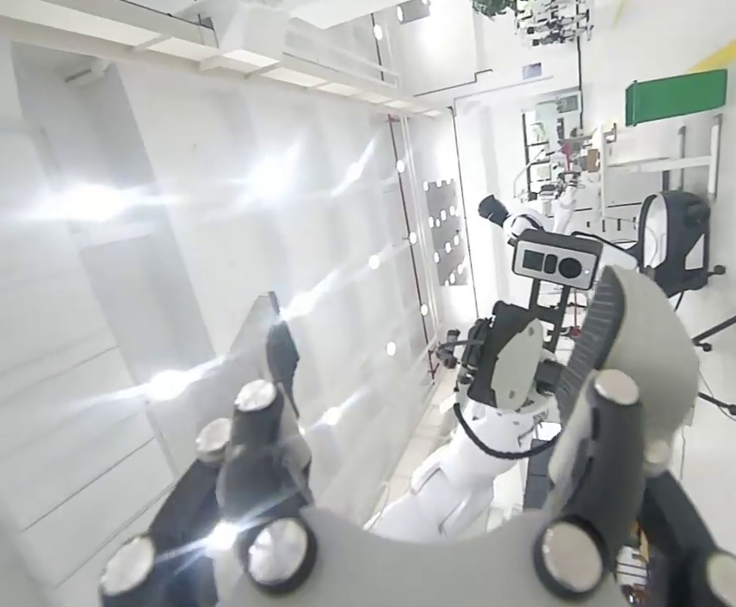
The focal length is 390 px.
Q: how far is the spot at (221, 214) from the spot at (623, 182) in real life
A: 14.6 feet
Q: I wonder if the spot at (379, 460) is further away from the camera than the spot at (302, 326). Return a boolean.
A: True
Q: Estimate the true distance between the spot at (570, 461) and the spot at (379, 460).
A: 23.2 feet
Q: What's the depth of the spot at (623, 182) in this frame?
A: 8.6 feet
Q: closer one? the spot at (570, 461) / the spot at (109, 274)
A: The spot at (570, 461)
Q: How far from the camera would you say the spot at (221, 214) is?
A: 16.5 feet
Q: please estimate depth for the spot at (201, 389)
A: 15.0 feet
